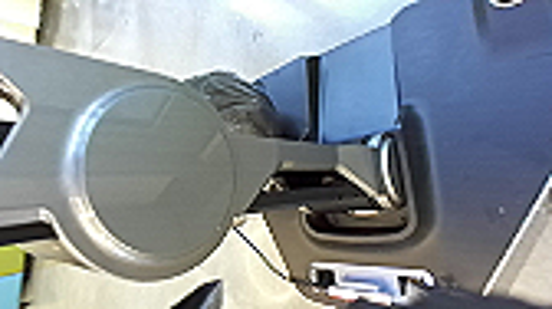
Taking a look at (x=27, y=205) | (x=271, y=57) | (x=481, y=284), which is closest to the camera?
(x=27, y=205)

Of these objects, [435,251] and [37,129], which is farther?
[435,251]

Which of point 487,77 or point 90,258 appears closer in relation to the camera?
point 90,258

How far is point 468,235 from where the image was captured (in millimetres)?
419

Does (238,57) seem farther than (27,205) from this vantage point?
Yes

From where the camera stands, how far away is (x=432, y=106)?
1.503ft

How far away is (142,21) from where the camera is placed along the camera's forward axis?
1.711m

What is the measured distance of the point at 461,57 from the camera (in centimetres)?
44.6

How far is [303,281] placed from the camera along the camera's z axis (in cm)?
63.8

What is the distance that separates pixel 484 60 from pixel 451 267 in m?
0.304

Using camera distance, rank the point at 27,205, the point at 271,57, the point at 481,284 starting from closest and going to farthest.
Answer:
the point at 27,205
the point at 481,284
the point at 271,57

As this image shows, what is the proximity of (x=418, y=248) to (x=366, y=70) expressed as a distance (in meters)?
0.314

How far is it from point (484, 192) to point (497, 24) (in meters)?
0.240

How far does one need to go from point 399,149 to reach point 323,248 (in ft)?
0.854

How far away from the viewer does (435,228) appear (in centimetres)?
44.3

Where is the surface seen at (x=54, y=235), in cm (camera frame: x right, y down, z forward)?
(-13.9, 5.1, 18.6)

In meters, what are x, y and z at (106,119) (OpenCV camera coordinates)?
(-0.112, -0.023, 0.198)

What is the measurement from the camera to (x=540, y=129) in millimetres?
387

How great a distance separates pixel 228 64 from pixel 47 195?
1075 millimetres

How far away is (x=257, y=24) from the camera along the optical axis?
1.079 meters

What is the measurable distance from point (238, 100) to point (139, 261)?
0.370m

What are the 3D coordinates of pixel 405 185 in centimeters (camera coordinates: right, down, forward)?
(20.3, 4.9, 46.3)

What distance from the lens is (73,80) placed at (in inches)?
7.95
